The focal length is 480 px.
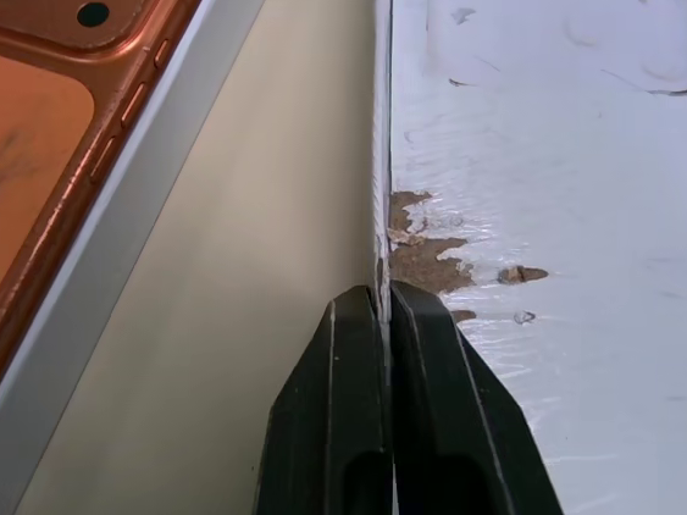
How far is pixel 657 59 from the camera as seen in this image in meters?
0.129

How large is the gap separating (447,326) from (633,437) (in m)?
0.057

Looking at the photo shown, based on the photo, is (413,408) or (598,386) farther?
(598,386)

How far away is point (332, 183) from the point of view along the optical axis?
4.50 inches

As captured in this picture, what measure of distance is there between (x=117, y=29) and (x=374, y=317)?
0.265ft

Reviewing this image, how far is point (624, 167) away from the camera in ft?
0.388

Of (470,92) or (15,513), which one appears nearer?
(15,513)

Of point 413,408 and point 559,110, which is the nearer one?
point 413,408

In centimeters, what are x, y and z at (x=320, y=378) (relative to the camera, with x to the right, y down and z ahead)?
(-0.3, 1.7, 6.6)

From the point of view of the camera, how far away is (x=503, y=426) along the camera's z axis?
61 mm

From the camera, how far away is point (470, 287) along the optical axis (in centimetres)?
10.6

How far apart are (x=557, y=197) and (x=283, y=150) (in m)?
0.067

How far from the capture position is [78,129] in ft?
0.307

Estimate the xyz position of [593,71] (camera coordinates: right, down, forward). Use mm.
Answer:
(66, -49, 127)

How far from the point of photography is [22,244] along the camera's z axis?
8.5 centimetres

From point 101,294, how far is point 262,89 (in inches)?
2.56

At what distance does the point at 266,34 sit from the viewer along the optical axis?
13.2 centimetres

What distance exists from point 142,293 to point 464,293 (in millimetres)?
72

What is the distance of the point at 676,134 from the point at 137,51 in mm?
129

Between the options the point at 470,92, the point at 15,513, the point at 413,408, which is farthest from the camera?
the point at 470,92

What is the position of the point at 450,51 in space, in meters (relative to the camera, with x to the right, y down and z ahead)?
(0.028, -0.053, 0.125)

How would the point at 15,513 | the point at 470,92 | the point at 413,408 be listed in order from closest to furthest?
the point at 413,408
the point at 15,513
the point at 470,92

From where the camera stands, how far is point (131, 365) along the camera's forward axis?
0.103 meters
